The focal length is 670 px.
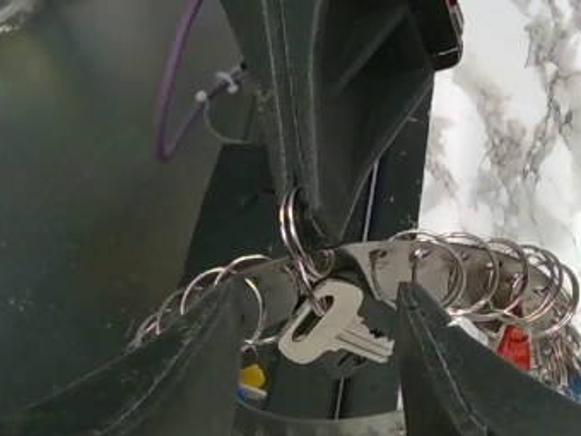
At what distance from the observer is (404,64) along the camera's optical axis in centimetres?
20.7

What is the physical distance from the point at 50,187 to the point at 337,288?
457 millimetres

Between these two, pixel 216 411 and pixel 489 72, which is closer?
pixel 216 411

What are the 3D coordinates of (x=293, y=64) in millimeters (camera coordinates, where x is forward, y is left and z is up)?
(167, -1, 38)

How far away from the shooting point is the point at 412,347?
0.113 metres

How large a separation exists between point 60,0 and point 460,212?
510mm

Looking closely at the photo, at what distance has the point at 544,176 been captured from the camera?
0.448m

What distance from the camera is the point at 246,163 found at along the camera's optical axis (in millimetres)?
524

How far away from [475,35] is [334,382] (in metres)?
0.313

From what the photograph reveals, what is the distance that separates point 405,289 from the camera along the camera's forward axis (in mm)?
135

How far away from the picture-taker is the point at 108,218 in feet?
1.747

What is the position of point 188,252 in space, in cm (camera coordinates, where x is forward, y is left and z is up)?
(49.2, 7.2, -2.4)

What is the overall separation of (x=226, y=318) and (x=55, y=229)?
0.447 meters

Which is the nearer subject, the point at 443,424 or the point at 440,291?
the point at 443,424

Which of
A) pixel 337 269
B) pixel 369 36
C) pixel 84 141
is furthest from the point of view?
pixel 84 141

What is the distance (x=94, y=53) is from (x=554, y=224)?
0.461 meters

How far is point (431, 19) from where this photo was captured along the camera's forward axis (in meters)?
0.204

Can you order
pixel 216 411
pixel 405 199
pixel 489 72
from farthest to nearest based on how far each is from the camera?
1. pixel 489 72
2. pixel 405 199
3. pixel 216 411

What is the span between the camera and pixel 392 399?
0.394 metres

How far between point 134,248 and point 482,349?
432 mm

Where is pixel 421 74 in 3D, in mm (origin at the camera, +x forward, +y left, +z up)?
(208, -41, 45)

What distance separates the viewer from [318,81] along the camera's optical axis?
16.7cm

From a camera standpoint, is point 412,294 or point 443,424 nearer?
point 443,424
